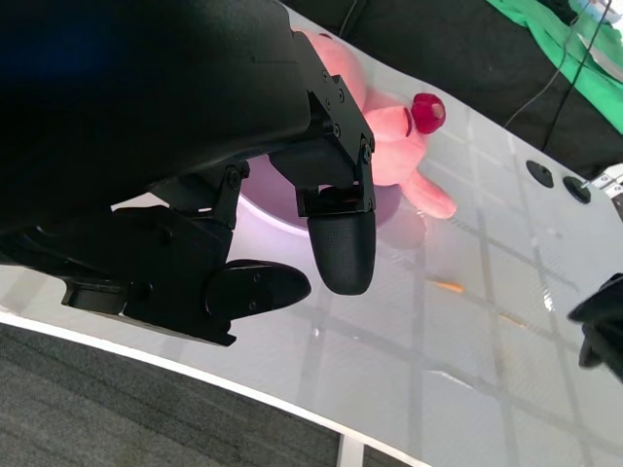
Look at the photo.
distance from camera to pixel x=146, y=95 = 0.06 m.
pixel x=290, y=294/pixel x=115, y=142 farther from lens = Pixel x=290, y=294.
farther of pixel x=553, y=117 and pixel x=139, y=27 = Pixel x=553, y=117.
